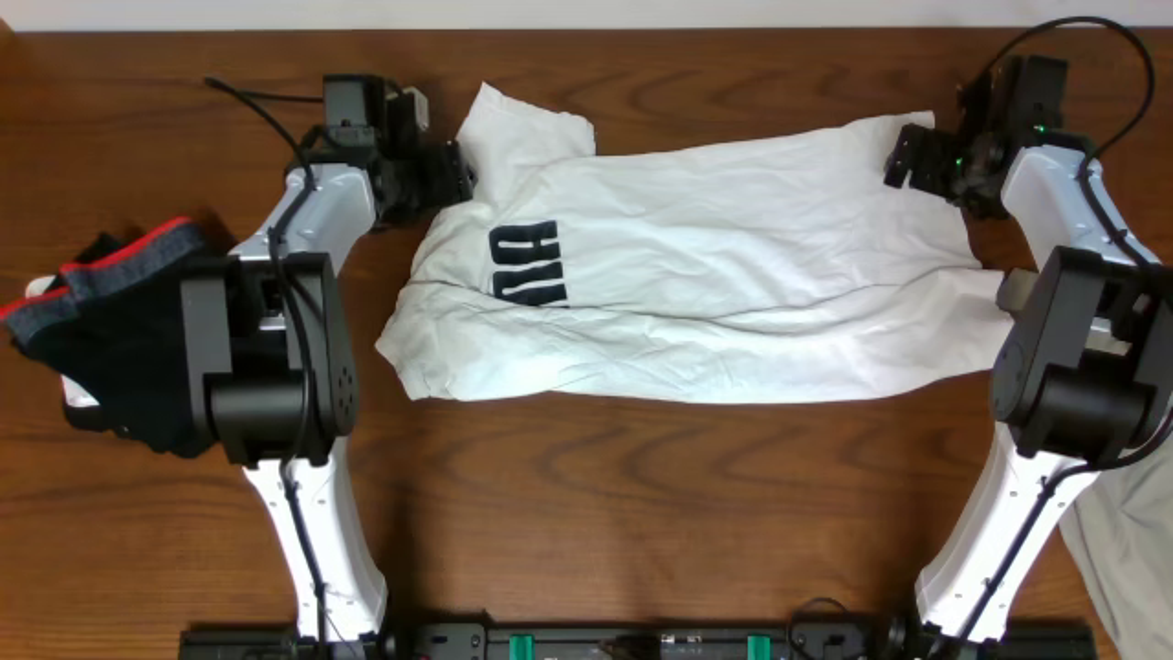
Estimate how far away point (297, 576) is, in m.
0.632
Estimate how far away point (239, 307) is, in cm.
57.2
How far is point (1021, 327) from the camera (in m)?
0.579
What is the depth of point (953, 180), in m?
0.857
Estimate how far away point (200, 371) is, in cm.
54.0
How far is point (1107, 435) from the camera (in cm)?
55.5
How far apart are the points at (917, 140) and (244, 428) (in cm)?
72.7
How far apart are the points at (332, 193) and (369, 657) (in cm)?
37.3
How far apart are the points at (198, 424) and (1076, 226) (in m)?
0.615
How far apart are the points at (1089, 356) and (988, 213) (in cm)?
37.1
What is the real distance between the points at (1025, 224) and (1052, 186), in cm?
4.1
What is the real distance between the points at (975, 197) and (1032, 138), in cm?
15.0
